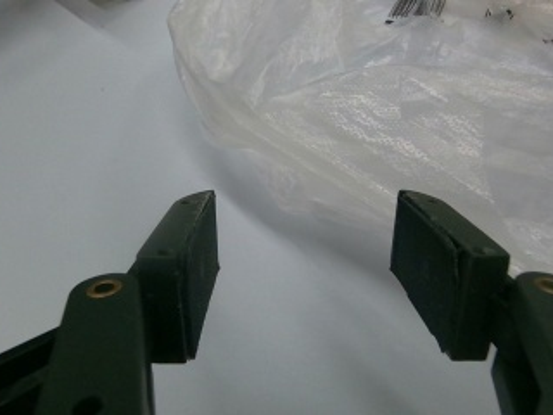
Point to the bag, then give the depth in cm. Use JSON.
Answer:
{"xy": [455, 113], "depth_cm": 13.0}

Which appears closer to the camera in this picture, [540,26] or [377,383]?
[377,383]

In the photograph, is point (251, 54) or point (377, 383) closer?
point (377, 383)

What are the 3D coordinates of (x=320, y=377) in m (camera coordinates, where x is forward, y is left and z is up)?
(0.146, -0.017, -0.066)

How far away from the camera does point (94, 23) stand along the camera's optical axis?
0.325 meters

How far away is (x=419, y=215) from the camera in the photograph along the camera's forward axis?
0.089 meters

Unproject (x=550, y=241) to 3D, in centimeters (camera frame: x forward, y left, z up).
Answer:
(14.2, -10.6, -1.3)

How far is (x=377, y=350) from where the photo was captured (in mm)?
145

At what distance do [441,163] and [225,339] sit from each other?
4.42 inches

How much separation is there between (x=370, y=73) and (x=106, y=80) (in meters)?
0.215

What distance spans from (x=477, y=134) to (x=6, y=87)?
35.1 cm

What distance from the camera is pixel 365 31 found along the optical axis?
0.232 metres

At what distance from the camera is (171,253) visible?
0.240ft

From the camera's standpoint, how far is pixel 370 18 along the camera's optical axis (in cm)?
23.9

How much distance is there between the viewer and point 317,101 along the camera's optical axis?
0.146 meters

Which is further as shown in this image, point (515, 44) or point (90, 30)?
point (90, 30)

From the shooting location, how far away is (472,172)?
12.2cm

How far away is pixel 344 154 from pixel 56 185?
19.0 centimetres
